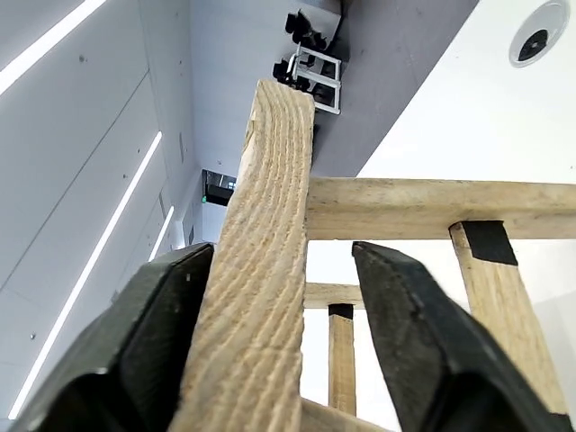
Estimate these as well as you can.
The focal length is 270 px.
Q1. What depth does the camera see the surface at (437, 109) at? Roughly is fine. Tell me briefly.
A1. Roughly 369 mm from the viewpoint.

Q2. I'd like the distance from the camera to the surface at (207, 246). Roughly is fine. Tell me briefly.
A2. 91 mm from the camera.

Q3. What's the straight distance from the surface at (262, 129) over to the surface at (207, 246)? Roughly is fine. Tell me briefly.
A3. Straight line: 48 mm.

